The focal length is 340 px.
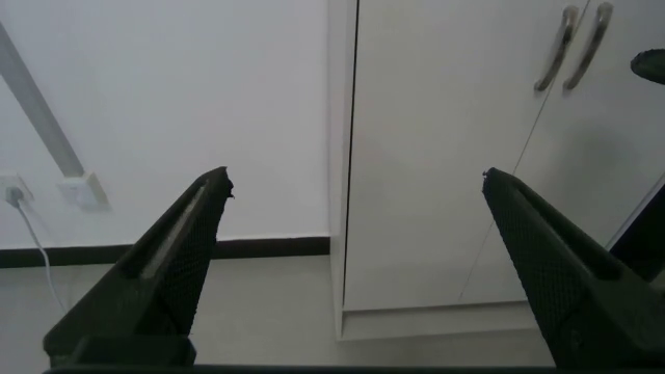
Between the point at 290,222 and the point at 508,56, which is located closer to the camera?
the point at 508,56

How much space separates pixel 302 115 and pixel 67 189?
505 mm

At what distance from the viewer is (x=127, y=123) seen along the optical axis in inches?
25.13

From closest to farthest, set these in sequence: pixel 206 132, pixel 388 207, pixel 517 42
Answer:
pixel 517 42 < pixel 388 207 < pixel 206 132

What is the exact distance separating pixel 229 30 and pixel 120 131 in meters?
0.29

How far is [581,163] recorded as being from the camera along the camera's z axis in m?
0.46

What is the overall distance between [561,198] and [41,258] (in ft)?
3.59

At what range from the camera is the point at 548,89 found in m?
0.39

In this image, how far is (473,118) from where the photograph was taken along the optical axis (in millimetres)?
404

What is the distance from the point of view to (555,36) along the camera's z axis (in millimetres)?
353

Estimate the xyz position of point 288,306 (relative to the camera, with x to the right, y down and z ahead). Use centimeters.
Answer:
(-9.6, 27.1, 78.6)

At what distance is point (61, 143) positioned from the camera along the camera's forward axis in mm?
644

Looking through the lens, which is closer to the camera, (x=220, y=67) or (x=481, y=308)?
(x=220, y=67)

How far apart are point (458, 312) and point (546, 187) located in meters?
0.41

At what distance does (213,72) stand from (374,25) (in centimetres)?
36.9

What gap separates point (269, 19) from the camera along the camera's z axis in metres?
0.56

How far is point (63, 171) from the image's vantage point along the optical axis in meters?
0.67

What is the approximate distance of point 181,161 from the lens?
0.70 meters

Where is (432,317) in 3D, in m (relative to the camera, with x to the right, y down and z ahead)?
(0.232, 0.289, 0.766)

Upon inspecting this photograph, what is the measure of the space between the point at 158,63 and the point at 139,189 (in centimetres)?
28.5

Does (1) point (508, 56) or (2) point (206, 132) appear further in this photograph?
(2) point (206, 132)

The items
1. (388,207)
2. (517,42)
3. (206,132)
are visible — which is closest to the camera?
(517,42)

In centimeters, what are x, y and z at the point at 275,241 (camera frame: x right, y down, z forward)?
(-13.4, 12.8, 84.5)
